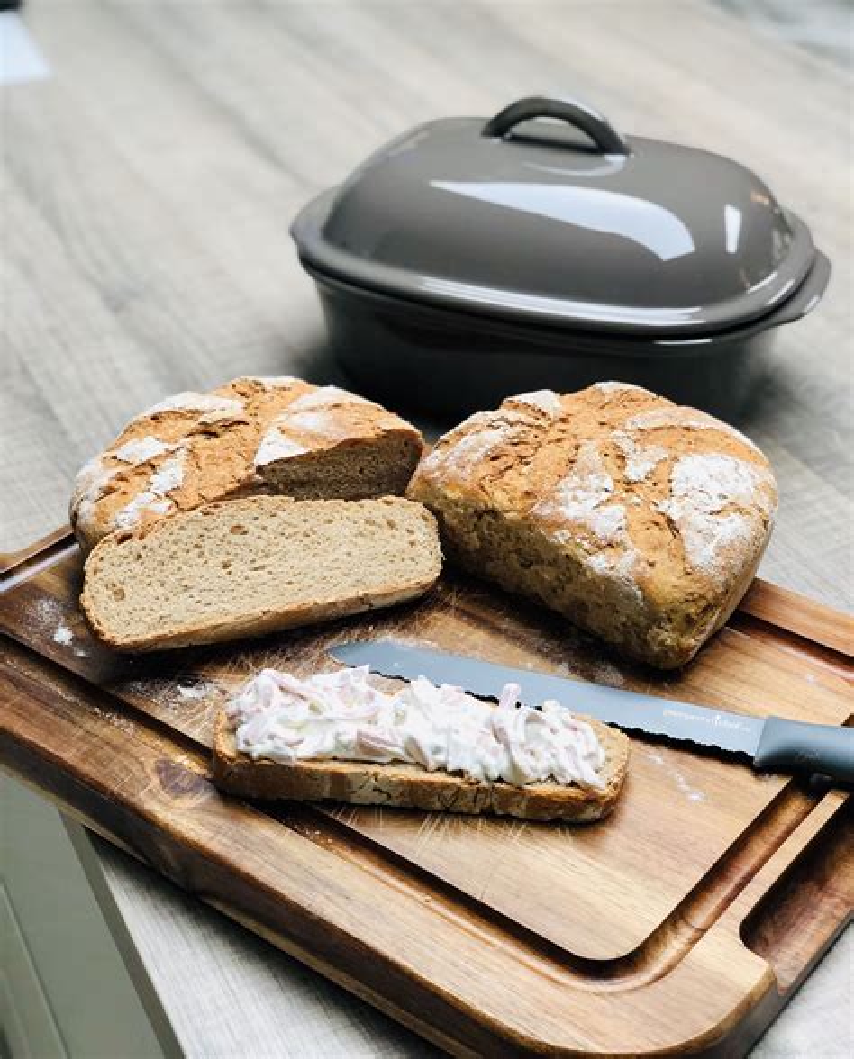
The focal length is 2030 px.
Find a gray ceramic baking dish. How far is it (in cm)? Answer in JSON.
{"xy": [552, 263], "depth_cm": 119.0}
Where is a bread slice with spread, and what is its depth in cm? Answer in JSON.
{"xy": [415, 750], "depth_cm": 96.8}
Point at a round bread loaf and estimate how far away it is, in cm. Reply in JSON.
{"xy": [608, 512], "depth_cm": 105.9}
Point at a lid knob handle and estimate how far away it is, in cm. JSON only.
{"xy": [563, 114], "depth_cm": 122.9}
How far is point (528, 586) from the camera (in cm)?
109.1
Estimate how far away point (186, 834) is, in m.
0.97
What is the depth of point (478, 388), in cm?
124.4
